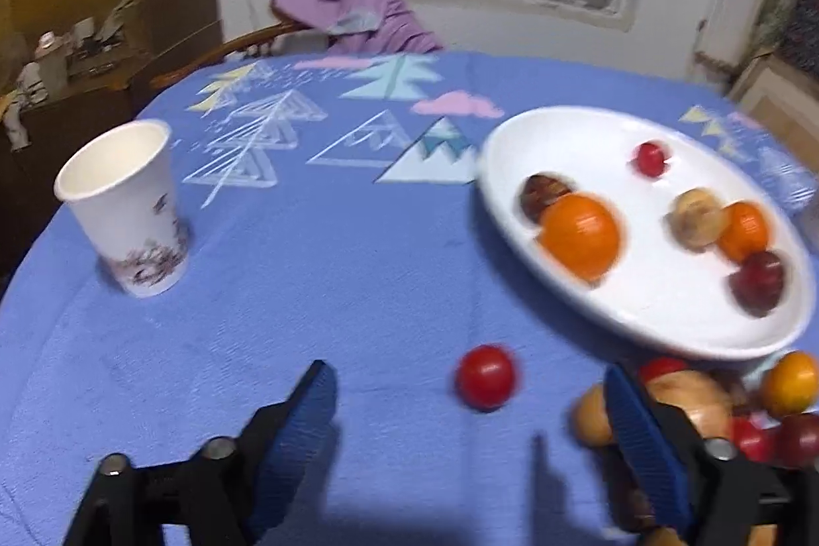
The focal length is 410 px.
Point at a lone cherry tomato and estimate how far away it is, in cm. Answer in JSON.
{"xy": [486, 378], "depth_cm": 16.2}
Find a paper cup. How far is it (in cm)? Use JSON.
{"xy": [127, 209], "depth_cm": 14.6}
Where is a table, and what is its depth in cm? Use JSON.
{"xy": [342, 288], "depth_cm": 21.3}
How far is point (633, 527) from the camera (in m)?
0.136
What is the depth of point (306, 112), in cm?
34.9
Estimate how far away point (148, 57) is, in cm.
67.3
